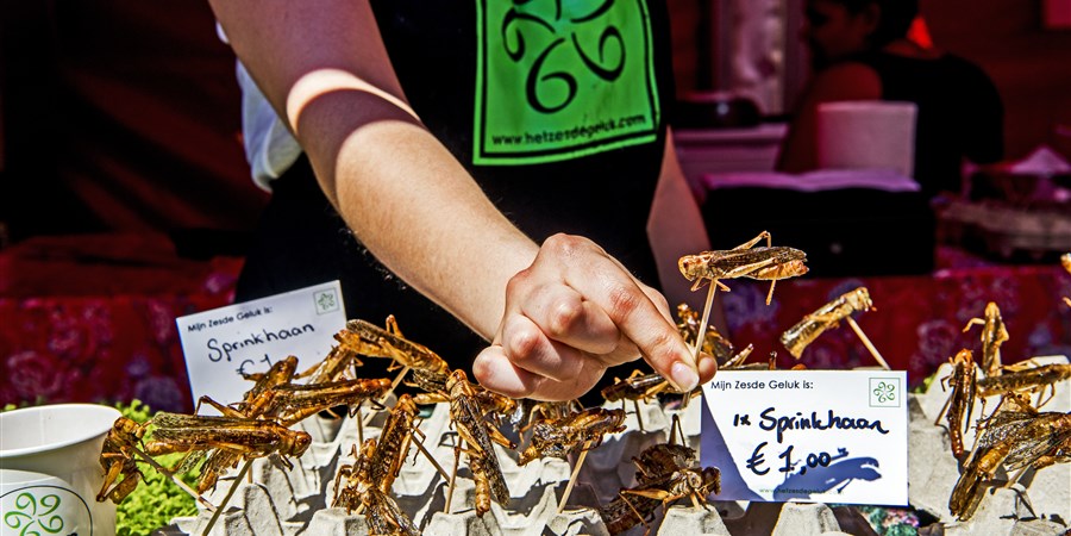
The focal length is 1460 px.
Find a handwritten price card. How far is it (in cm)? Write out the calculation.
Pixel: (808, 435)
Edges: (703, 430), (906, 442)
Size in pixels = sqrt((906 - 703)**2 + (442 - 430)**2) = 203 px
Real size ~ 8.7 cm
Distance = focal length * real size / size in pixels = 1460 * 8.7 / 203 = 62.6 cm
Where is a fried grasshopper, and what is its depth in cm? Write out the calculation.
Pixel: (225, 436)
Edges: (152, 431), (311, 442)
Size in pixels = sqrt((311 - 152)**2 + (442 - 431)**2) = 159 px
Real size ~ 6.5 cm
Distance = focal length * real size / size in pixels = 1460 * 6.5 / 159 = 59.7 cm
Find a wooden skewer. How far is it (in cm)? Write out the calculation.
Pixel: (703, 325)
Edges: (693, 367), (714, 281)
Size in pixels = sqrt((714 - 693)**2 + (367 - 281)**2) = 89 px
Real size ~ 3.4 cm
Distance = focal length * real size / size in pixels = 1460 * 3.4 / 89 = 55.8 cm
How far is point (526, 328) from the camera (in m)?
0.535
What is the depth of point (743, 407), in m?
0.634
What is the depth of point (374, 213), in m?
0.656
